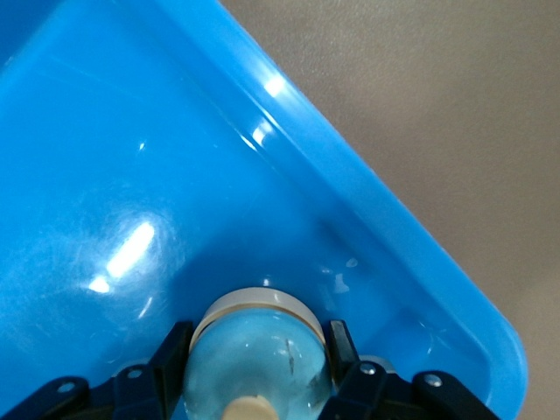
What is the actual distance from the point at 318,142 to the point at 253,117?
2.6cm

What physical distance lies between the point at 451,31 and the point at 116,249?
0.558 feet

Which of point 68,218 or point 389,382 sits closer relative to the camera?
point 389,382

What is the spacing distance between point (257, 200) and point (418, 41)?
95mm

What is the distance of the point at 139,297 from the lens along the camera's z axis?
0.153 meters

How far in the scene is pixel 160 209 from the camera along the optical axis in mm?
146

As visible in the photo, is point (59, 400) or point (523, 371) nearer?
point (59, 400)

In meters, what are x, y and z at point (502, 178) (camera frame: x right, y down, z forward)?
(0.098, -0.014, 0.150)

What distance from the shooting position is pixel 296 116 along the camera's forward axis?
114 millimetres

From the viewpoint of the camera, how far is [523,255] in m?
0.156

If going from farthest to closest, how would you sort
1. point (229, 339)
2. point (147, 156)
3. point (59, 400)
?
1. point (147, 156)
2. point (229, 339)
3. point (59, 400)

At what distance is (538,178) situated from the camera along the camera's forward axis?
15.0cm

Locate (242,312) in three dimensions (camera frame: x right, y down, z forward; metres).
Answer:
(-0.015, 0.039, 0.129)

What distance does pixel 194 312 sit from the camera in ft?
0.509

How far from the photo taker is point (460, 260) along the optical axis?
0.510ft

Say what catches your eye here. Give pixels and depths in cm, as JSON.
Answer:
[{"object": "light-blue bell", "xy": [258, 362], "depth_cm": 11.8}, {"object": "tray", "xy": [131, 131], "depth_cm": 14.1}]

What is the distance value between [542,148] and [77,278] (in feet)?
0.701

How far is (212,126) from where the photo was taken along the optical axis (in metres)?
0.140
